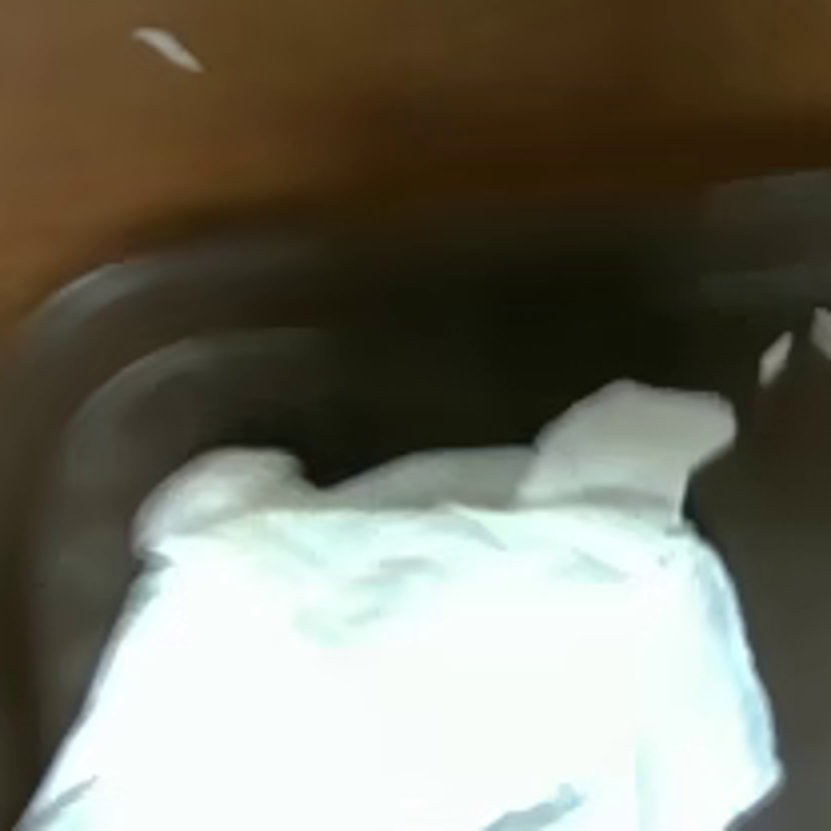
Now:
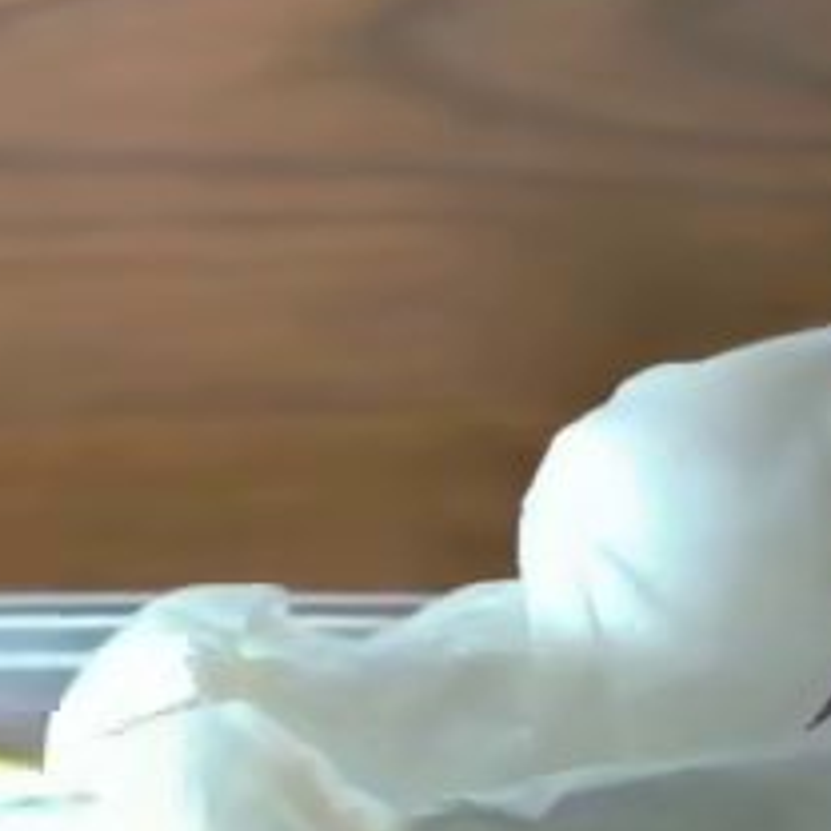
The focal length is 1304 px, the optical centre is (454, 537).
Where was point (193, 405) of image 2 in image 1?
out of view
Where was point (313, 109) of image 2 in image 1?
out of view
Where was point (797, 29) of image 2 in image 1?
out of view
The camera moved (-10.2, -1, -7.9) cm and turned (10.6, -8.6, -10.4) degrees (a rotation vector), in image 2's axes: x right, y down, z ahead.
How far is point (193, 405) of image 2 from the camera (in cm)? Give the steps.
Match in image 1: out of view, so can't triangulate
Depth by eye ≈ 35.0 cm
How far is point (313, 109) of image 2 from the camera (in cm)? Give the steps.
Match in image 1: out of view, so can't triangulate
Depth by eye ≈ 36.6 cm
